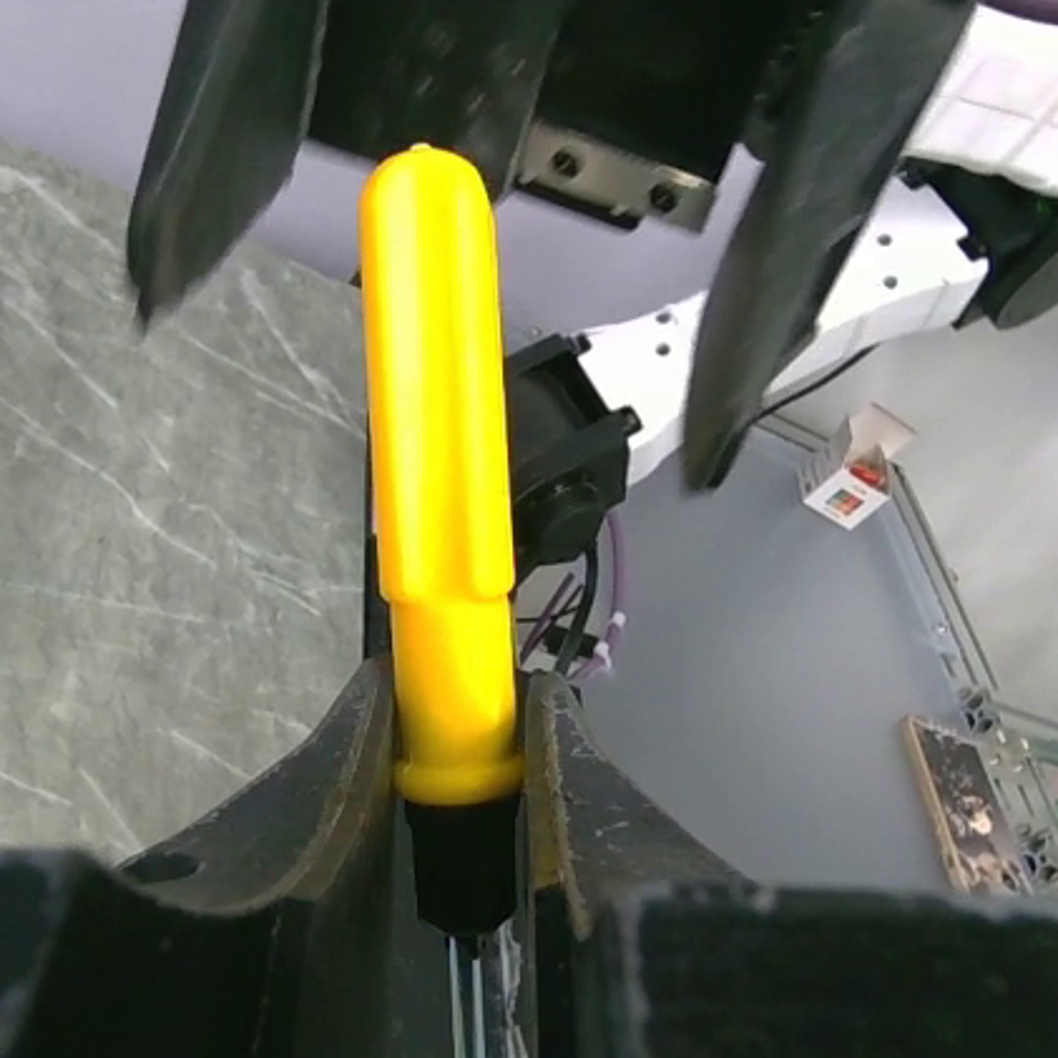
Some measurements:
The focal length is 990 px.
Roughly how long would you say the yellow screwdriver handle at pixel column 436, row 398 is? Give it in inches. Roughly 3.2 in.
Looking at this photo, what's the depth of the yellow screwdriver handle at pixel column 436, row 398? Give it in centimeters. Roughly 11.9 cm.
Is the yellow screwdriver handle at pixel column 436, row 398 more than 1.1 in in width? No.
